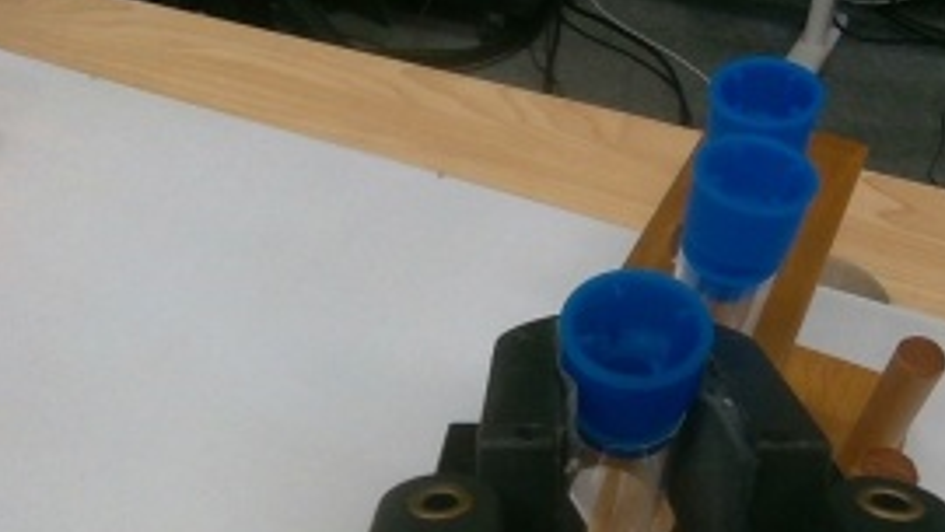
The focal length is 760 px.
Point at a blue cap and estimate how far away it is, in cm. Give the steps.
Position in the image: (635, 320)
Endpoints: (637, 271), (637, 453)
Apparent size = 453 - 271 = 182 px
True size ≈ 2.0 cm
Distance = focal length · true size / apparent size = 760 · 2.0 / 182 = 8.4 cm
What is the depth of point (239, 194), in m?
0.302
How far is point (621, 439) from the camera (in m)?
0.082
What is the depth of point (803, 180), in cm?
8.9
